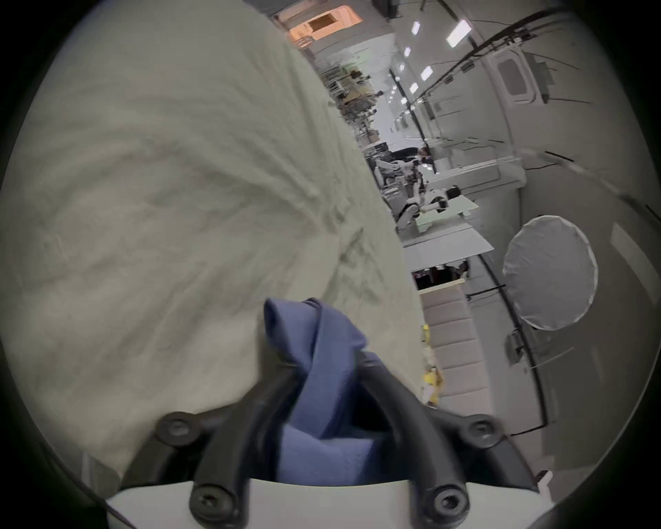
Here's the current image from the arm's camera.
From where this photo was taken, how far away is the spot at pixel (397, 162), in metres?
Approximately 3.52 meters.

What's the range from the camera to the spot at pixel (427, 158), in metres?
Approximately 3.39 meters.

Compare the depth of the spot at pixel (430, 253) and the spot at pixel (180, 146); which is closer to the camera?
The spot at pixel (180, 146).

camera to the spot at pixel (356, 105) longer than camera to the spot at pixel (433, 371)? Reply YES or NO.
YES.

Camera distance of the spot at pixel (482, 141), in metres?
Approximately 4.75 meters.

